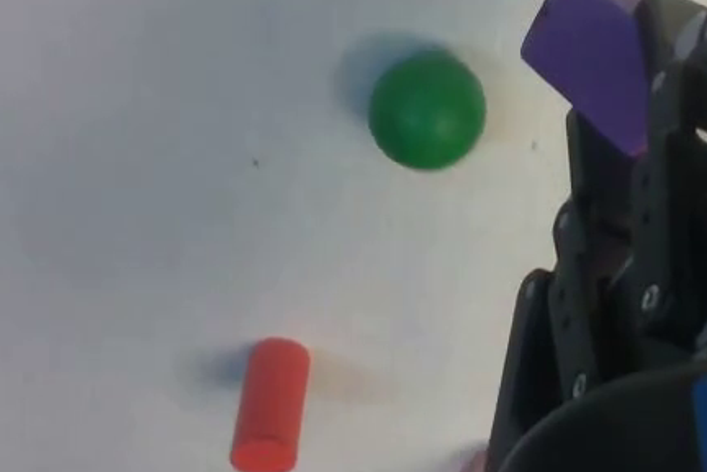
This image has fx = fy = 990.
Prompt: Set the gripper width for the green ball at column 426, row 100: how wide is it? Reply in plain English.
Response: The span of the green ball at column 426, row 100 from edge to edge is 42 mm.

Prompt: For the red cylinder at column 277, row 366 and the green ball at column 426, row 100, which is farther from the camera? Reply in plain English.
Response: Ranking the red cylinder at column 277, row 366 and the green ball at column 426, row 100 by depth, the farther comes out as the red cylinder.

